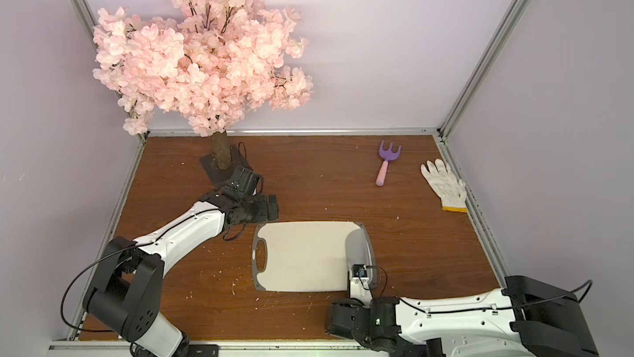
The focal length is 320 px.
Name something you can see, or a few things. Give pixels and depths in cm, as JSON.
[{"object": "white grey-rimmed cutting board", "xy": [304, 257], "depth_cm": 91.8}, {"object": "dark metal tree base plate", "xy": [219, 176], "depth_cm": 110.6}, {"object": "purple pink garden fork", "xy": [389, 154], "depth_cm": 115.1}, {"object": "pink artificial blossom tree", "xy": [206, 61], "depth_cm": 73.6}, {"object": "white work glove", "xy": [451, 191], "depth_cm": 105.3}]
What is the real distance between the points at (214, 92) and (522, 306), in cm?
70.2
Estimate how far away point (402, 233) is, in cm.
97.0
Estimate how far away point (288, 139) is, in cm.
122.8
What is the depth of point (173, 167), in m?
1.145
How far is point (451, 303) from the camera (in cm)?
50.9
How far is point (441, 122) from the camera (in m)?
1.250
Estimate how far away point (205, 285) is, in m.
0.874
